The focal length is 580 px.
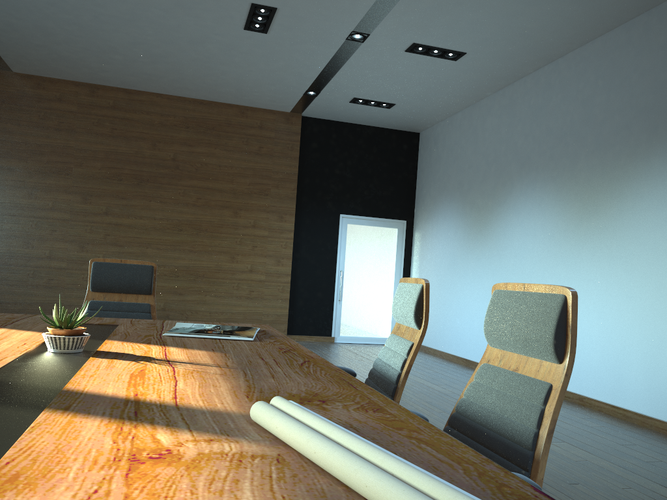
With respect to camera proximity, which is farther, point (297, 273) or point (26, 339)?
point (297, 273)

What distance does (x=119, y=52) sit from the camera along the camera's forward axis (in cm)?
718

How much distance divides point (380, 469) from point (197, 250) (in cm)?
848

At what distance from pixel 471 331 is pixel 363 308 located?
2413 millimetres

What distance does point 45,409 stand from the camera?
1161mm

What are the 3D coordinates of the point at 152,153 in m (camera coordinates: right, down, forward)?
(-2.75, -1.87, 8.76)

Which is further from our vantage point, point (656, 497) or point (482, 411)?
point (656, 497)

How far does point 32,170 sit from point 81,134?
86 cm

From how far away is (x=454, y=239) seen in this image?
8.55m

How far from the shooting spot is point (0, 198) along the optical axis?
8.22 metres

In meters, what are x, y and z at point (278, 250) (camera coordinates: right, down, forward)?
(-0.89, -0.41, 9.32)

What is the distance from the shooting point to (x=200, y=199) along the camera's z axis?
8.97 m

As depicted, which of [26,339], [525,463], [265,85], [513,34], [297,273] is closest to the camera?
[525,463]

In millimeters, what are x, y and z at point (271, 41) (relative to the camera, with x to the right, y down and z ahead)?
(-703, -2661, 6521)

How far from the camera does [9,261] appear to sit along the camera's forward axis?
8267 mm

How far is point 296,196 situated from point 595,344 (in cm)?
537

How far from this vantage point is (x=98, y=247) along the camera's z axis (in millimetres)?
8587

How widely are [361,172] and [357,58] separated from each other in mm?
3058

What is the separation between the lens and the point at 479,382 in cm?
181

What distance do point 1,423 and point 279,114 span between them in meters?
8.73

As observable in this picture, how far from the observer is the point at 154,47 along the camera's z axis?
6954mm

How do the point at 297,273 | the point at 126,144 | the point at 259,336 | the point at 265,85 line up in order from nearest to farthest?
1. the point at 259,336
2. the point at 265,85
3. the point at 126,144
4. the point at 297,273

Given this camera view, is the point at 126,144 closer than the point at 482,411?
No
